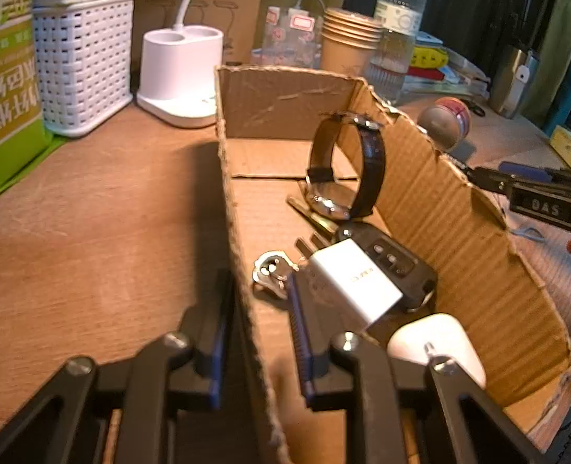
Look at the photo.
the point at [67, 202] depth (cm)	17.5
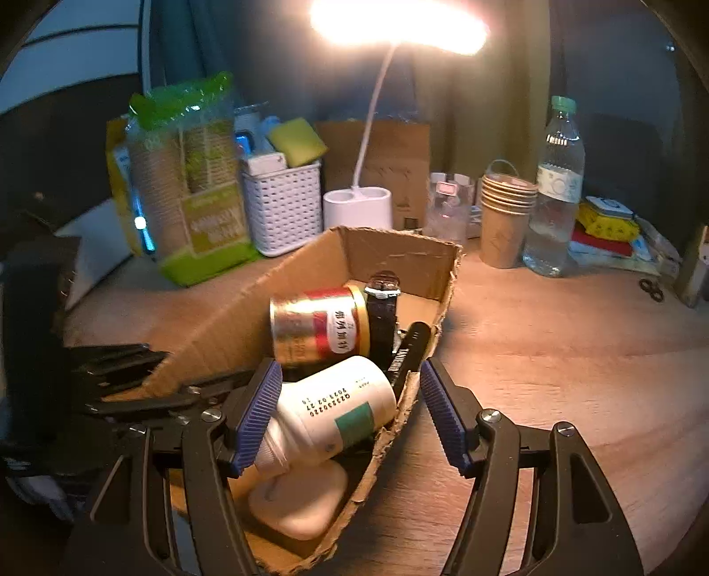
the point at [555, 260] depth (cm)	28.2
